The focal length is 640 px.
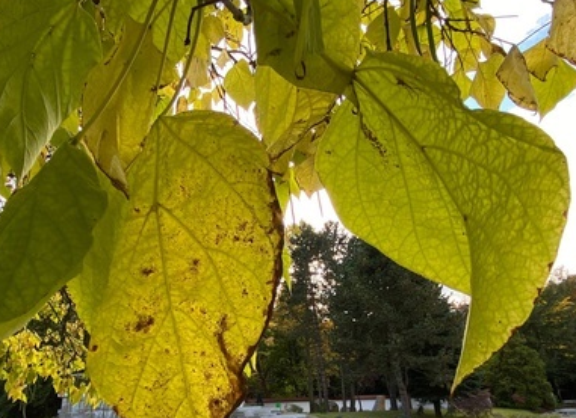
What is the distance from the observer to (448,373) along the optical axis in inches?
641

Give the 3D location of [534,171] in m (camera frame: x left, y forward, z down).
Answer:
(-0.08, 0.22, -0.01)

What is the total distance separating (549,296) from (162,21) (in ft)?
72.3

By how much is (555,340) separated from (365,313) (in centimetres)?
771

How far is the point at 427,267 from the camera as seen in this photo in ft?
0.85

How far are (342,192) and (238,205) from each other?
2.3 inches

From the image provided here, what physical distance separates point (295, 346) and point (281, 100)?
2252 cm

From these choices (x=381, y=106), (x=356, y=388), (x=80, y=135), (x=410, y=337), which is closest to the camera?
(x=80, y=135)

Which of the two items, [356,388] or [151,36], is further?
[356,388]

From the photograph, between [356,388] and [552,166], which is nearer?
[552,166]

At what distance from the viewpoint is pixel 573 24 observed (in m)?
0.48

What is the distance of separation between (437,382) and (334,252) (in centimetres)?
504

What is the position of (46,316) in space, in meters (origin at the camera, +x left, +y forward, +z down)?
(1.64, 4.19, 0.73)

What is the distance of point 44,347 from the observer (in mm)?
4465

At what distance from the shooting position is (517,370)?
741 inches

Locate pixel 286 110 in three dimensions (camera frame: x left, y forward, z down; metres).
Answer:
(0.00, 0.37, -0.06)

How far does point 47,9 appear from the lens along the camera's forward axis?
204 millimetres

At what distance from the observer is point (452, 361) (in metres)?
16.6

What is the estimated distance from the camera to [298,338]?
20.8m

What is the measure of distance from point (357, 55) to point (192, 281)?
0.12 meters

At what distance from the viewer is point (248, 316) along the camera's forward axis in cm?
23

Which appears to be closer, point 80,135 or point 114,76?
point 80,135

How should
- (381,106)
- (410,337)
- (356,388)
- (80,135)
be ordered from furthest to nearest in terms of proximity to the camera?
(356,388) > (410,337) > (381,106) > (80,135)
